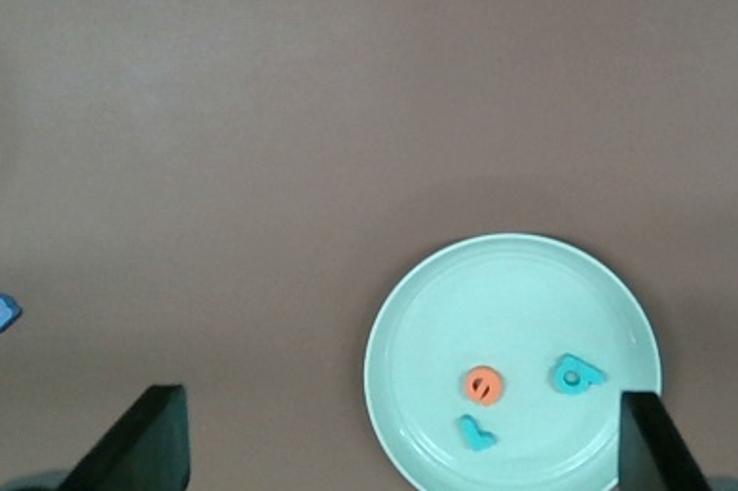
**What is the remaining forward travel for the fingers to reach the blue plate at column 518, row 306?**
approximately 13.1 inches

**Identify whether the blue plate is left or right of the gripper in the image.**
right

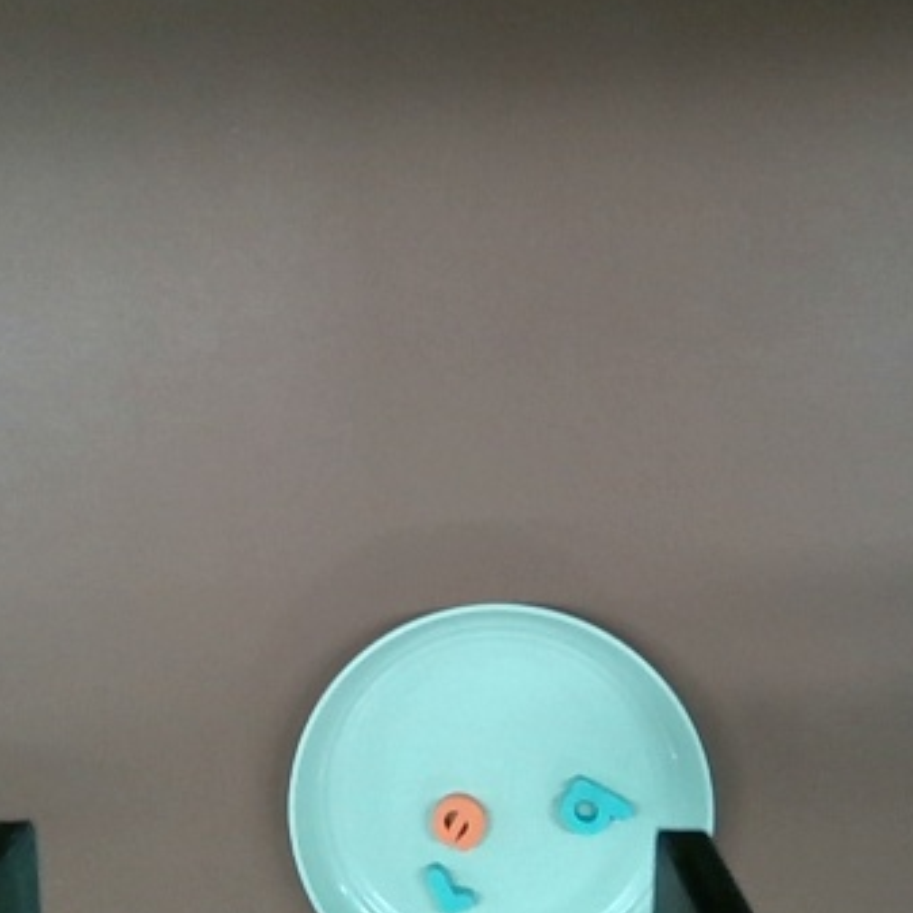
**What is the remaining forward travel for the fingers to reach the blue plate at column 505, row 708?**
approximately 13.1 inches

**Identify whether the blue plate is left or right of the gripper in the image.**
right

